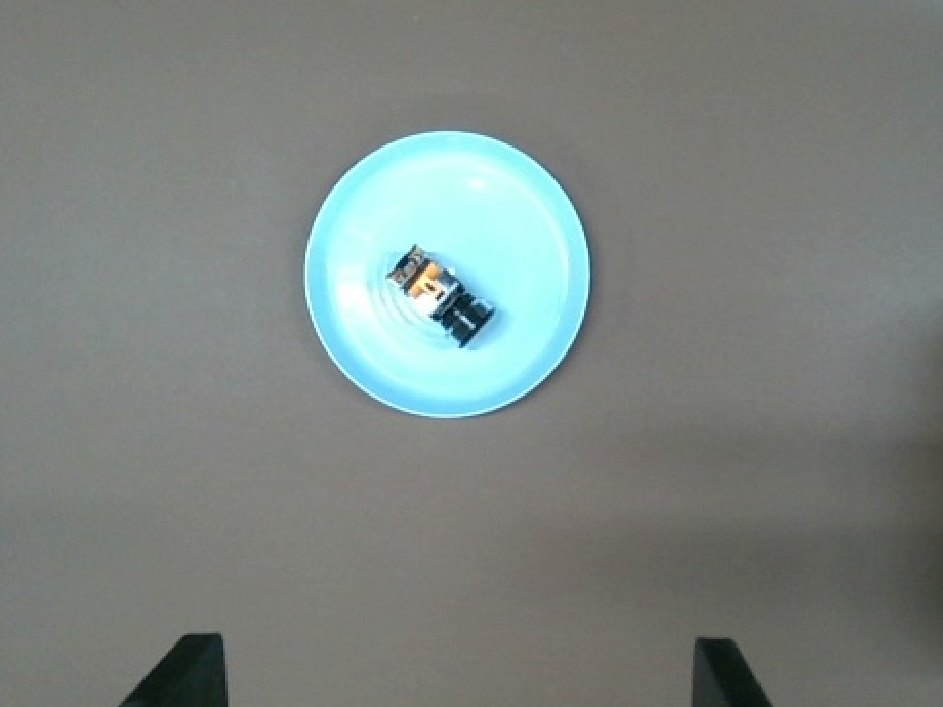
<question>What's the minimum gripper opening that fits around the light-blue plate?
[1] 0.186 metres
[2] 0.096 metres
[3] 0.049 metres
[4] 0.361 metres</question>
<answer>[1] 0.186 metres</answer>
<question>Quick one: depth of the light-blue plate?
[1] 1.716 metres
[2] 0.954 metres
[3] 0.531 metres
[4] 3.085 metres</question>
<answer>[3] 0.531 metres</answer>
